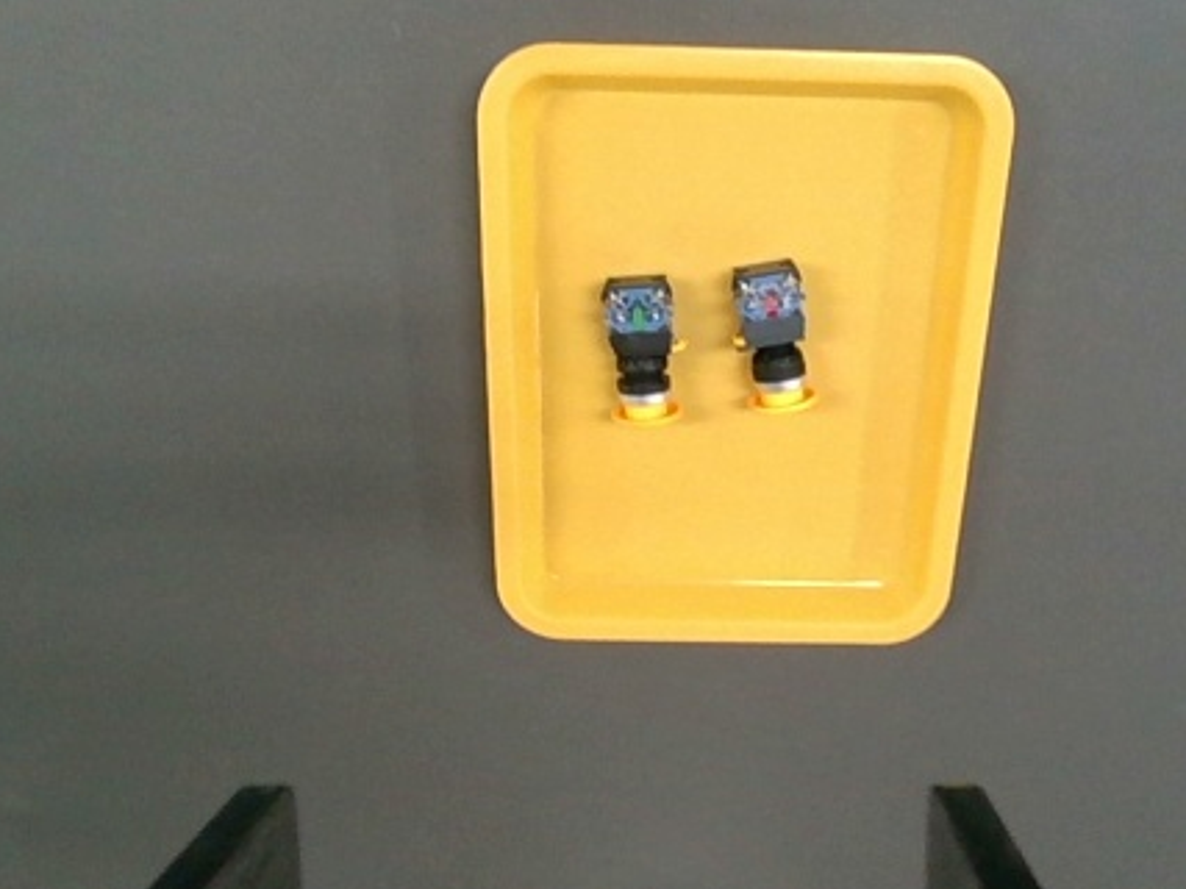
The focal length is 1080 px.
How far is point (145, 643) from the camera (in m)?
0.675
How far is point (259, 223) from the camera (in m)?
0.576
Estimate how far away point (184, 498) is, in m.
0.638
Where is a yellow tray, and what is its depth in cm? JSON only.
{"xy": [731, 523], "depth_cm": 64.4}
